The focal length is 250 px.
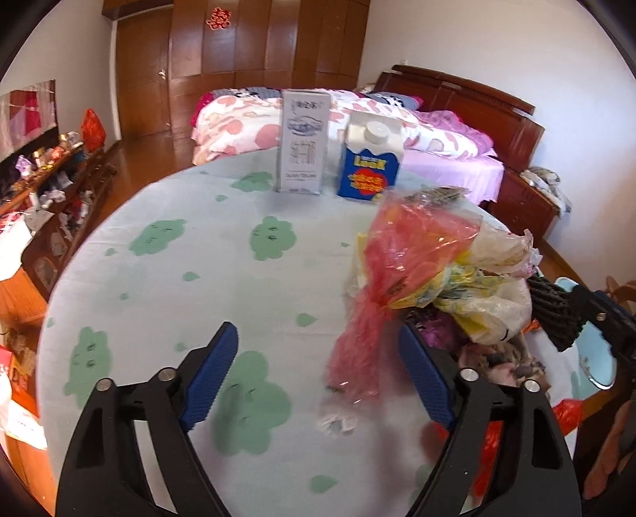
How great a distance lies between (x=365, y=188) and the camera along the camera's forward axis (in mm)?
303

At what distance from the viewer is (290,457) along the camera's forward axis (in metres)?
0.101

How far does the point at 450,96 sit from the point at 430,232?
2.552m

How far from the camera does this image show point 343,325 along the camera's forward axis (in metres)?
0.172

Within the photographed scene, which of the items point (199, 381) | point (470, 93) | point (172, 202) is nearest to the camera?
point (199, 381)

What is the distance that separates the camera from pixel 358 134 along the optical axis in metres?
0.262

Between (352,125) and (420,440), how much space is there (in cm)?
31.6

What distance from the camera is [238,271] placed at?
0.198 meters

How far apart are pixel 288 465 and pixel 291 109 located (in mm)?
305

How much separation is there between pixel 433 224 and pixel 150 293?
20.2 centimetres

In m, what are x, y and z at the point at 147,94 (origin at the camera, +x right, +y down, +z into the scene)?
(-2.324, -2.277, 2.132)

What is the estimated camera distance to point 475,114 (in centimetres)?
152.6

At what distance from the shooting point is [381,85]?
2359 mm

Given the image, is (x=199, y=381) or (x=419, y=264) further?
(x=419, y=264)

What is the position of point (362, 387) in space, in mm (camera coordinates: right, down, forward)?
(28, 79, 137)

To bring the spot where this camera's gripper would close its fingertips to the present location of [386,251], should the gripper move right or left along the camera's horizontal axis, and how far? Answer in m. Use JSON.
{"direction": "right", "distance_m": 0.030}

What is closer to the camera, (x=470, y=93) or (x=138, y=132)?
(x=470, y=93)

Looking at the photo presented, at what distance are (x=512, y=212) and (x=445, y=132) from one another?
91.3cm

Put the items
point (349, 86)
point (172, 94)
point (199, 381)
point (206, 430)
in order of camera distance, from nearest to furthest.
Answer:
point (199, 381) → point (206, 430) → point (172, 94) → point (349, 86)

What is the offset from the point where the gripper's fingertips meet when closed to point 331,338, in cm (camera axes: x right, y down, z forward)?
(1.0, 1.8, 3.3)

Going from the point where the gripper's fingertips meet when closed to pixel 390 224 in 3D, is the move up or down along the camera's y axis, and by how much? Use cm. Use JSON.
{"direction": "up", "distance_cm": 5.1}

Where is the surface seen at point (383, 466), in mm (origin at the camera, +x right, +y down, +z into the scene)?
(37, 115, 98)

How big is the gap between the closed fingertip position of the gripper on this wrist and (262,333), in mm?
50

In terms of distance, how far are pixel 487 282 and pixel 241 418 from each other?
16.9cm

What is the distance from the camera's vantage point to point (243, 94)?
1357mm

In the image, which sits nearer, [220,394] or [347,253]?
[220,394]

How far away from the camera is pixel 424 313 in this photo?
149mm
